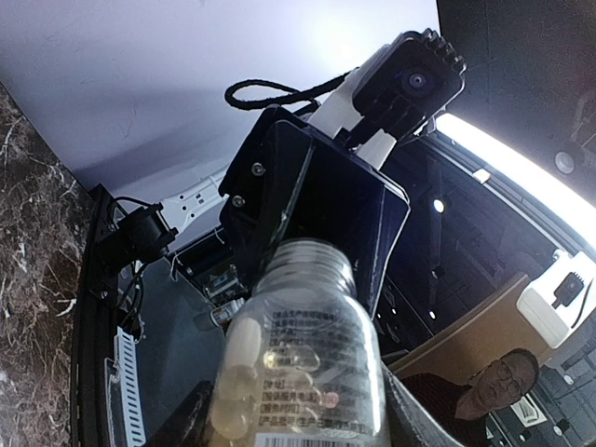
point 504,290 depth from viewpoint - 235 cm
3D distance between point 311,14 and point 382,109 - 59 cm
depth at point 438,39 - 12 cm
larger camera distance point 382,109 or point 77,356 - point 77,356
estimated depth of point 311,14 - 58 cm
